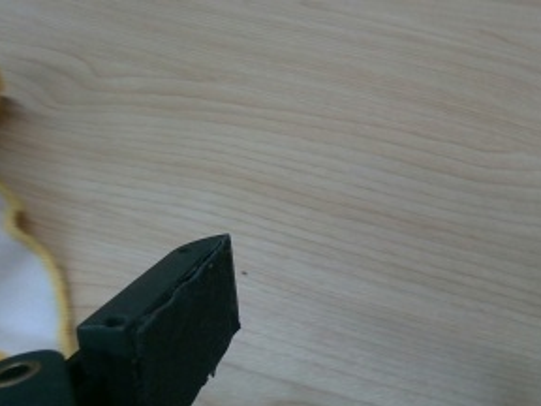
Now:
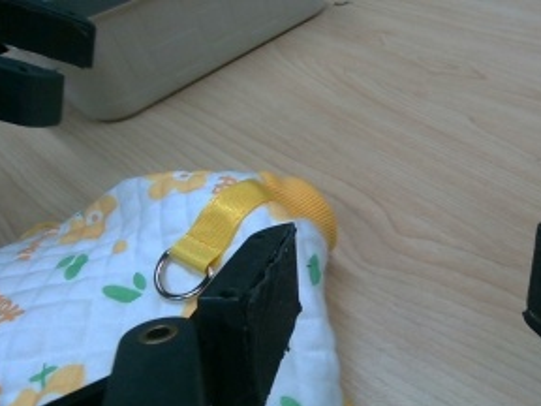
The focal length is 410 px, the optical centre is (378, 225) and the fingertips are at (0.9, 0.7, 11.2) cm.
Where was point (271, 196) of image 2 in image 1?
out of view
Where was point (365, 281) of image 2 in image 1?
[57, 116]
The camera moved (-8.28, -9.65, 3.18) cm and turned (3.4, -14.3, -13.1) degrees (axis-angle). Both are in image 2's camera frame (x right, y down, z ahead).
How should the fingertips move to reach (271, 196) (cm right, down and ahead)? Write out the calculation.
Same point in image 1: out of view, so can't triangulate
Depth ≈ 17.0 cm
Right of the camera = (x − centre x) × depth / focal length = (271 − 378) × 17.0 / 410 = -4.4 cm
Down from the camera = (y − centre y) × depth / focal length = (196 − 225) × 17.0 / 410 = -1.2 cm
From the fingertips = (right, down, depth) − fingertips = (-4.4, -1.2, 17.0) − (0.9, 0.7, 11.2) = (-5.3, -1.9, 5.8) cm
If I closed now, would that point be between the fingertips? no
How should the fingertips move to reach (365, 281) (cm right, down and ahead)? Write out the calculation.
Same point in image 1: (57, 116)
Lens distortion: small
Without the rotation = (57, 116) rotated by (-3.4, 14.3, 13.1) degrees = (224, 105)
Shift in y = 105 − 281 = -176 px
Pixels from centre = 105 − 225 = -120 px
Depth = (focal length × move down − pixels from centre × move ahead) / shift = (410 × (-9.65) − (-120) × 3.18) / (-176) = (-3956.5 − (-381.6)) / (-176) = -3574.9 / (-176) = 20.3 cm
Right of the camera = (x − centre x) × depth / focal length = (365 − 378) × 20.3 / 410 = -0.6 cm
Down from the camera = (y − centre y) × depth / focal length = (281 − 225) × 20.3 / 410 = 2.8 cm
From the fingertips = (right, down, depth) − fingertips = (-0.6, 2.8, 20.3) − (0.9, 0.7, 11.2) = (-1.5, 2.1, 9.1) cm
If I closed now, would that point be between the fingertips? no
